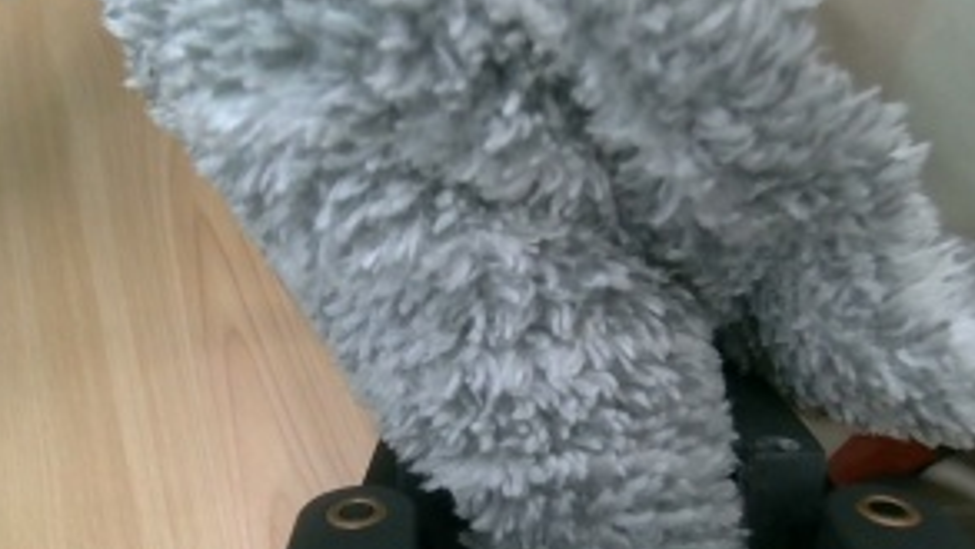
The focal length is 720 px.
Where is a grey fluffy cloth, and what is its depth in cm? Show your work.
Location: (554, 168)
Edge pixels: (363, 397), (910, 138)
Size in the image = √((910 − 363)² + (397 − 138)²) = 605 px
Real size ≈ 6.1 cm
Distance from the camera = focal length × real size ÷ size in the image = 720 × 6.1 ÷ 605 = 7.3 cm
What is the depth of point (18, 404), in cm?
24.9
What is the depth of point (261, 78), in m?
0.068
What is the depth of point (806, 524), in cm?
7.7
